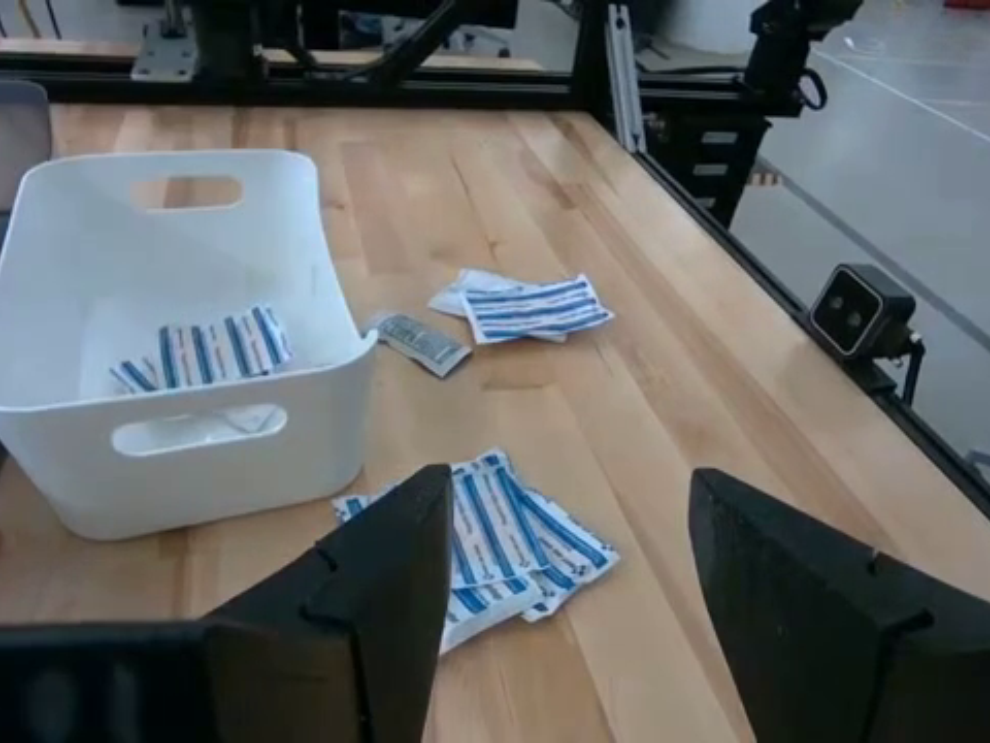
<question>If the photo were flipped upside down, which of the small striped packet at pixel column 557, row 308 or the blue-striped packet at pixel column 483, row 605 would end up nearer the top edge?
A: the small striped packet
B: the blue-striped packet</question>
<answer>B</answer>
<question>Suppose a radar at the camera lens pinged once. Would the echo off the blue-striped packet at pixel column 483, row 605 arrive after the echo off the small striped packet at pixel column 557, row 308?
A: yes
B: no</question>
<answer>B</answer>
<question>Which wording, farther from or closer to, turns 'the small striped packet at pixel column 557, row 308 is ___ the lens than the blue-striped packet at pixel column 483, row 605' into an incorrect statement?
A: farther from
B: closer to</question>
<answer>B</answer>
